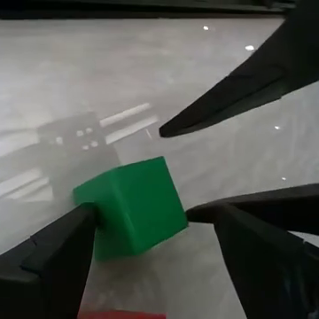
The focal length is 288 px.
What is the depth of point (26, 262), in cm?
6.0
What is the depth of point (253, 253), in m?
0.078
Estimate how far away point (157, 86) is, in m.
0.167
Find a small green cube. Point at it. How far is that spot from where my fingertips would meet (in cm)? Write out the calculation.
Where the fingertips would meet: at (152, 212), depth ≈ 11.0 cm
Small green cube: at (131, 205), depth ≈ 9.6 cm
Forward = object depth − fingertip depth = 9.6 − 11.0 = -1.4 cm
Right of the fingertips ≈ -0.8 cm
Down from the fingertips ≈ -0.4 cm
Total distance = √(forward² + right² + down²) = √((-1.4)² + (-0.8)² + (-0.4)²) = 1.7 cm
